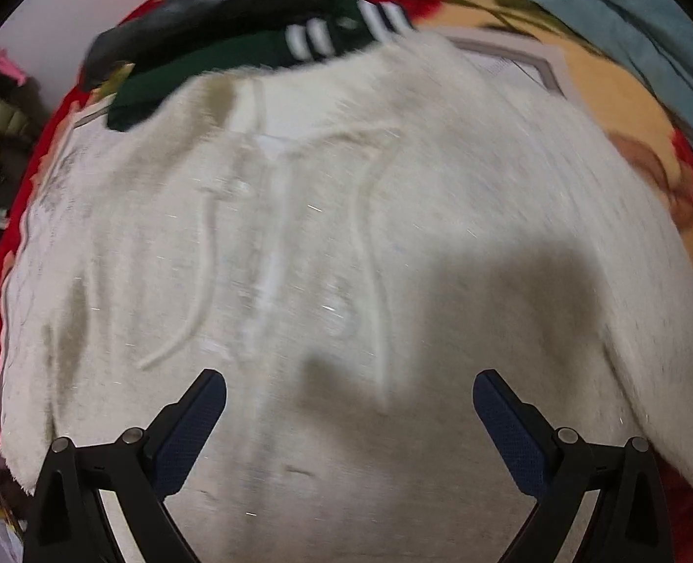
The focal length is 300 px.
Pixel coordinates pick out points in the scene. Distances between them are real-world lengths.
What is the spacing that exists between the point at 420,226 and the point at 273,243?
0.108 m

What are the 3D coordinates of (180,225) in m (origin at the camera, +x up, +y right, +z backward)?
(0.051, -0.154, -0.245)

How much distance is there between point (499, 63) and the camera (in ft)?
0.788

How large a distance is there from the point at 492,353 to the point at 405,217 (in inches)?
4.41

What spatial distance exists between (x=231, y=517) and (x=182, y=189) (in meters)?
0.296

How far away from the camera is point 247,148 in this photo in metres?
0.248

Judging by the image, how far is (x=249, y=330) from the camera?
0.209 m

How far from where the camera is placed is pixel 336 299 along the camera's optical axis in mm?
203

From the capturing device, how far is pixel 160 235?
247 millimetres

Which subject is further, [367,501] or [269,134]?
[269,134]

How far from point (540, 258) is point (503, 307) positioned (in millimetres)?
49

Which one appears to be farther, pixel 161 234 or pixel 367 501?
pixel 161 234

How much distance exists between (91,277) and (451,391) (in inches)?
14.62

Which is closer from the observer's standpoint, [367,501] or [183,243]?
[367,501]

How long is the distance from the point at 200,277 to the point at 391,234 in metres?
0.156

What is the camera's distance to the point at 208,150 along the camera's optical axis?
0.255m

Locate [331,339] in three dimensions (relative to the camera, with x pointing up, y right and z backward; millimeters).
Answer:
(-39, -10, -198)

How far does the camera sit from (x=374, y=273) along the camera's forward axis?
8.02 inches

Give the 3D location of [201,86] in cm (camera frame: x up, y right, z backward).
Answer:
(19.5, -14.7, -22.9)

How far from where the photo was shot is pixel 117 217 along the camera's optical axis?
26.3 centimetres

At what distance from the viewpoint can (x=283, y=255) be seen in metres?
0.216
